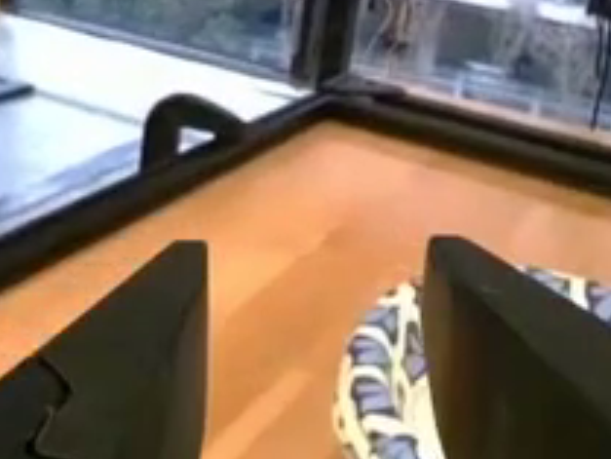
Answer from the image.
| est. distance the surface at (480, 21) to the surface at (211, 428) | 3.051 meters |
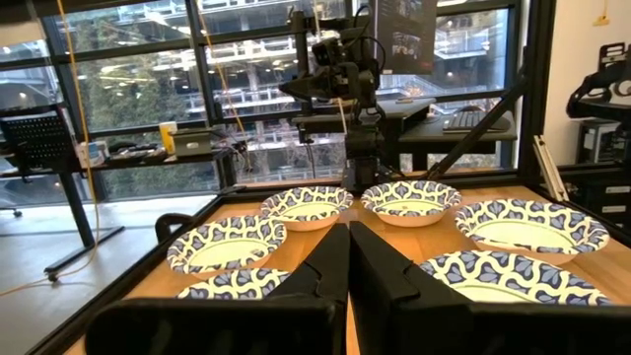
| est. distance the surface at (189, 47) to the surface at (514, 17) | 3.065 meters |
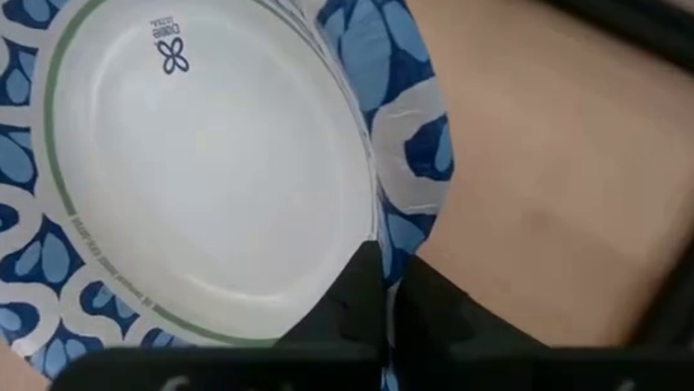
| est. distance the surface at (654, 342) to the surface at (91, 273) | 0.277 meters |
